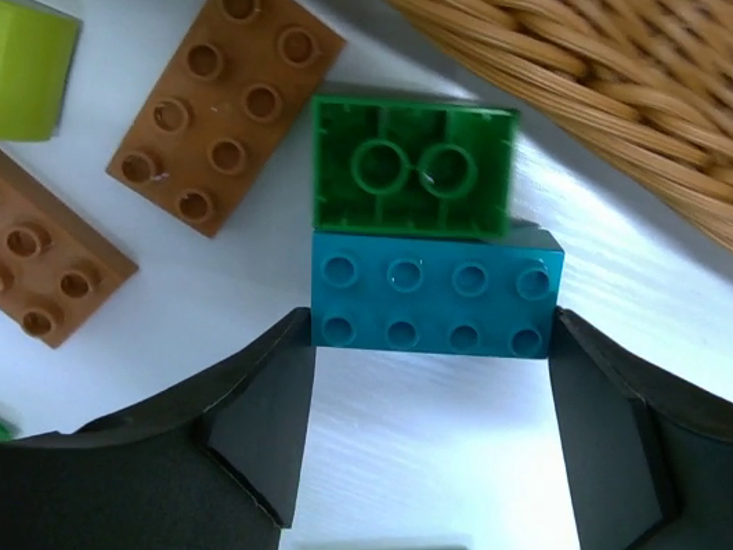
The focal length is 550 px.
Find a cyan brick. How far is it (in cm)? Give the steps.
Pixel: (433, 299)
Endpoints: (313, 285), (556, 293)
Size in pixels = √((556 − 313)² + (293 − 285)²) = 243 px
Actual size ≈ 6.1 cm
Distance = focal length × actual size ÷ size in pixels = 550 × 6.1 ÷ 243 = 13.8 cm
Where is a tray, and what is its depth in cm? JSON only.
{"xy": [682, 84], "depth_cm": 14.3}
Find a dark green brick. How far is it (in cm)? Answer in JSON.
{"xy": [412, 167], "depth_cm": 13.0}
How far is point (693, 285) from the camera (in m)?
0.166
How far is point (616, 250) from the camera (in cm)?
16.0
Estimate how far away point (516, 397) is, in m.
0.174
